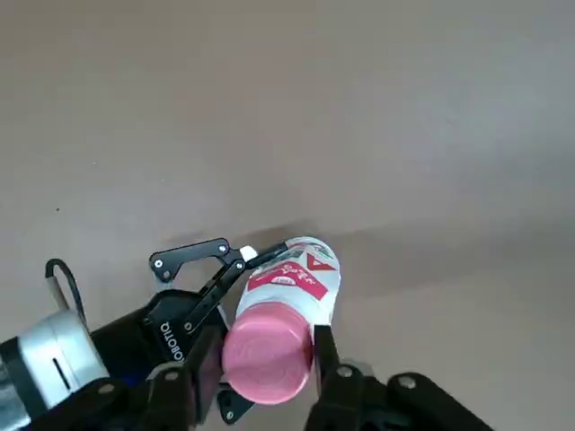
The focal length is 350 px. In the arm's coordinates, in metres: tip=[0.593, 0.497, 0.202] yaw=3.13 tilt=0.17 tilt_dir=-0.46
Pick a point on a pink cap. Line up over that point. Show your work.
Pink cap: pixel (268, 353)
Going straight down, the gripper lands at: (269, 338)
Error right in the image ≈ 0.002 m
Error up in the image ≈ 0.000 m
Image right, in the arm's axes = (cos(yaw), sin(yaw)) = (cos(3.13), sin(3.13)) = (-1.000, 0.012)
Image up, in the arm's axes = (-sin(yaw), cos(yaw)) = (-0.012, -1.000)
Move = error right × image right + error up × image up = 0.002 × (-1.000, 0.012) + 0.000 × (-0.012, -1.000) = (-0.002, 0.000) m
Target = tip + move = (0.593, 0.497) + (-0.002, 0.000) = (0.591, 0.497) m
Length of the move = √((-0.002)² + 0.000²) = 0.002 m
Already lined up (within 0.02 m)? 0.002 < 0.02, so yes
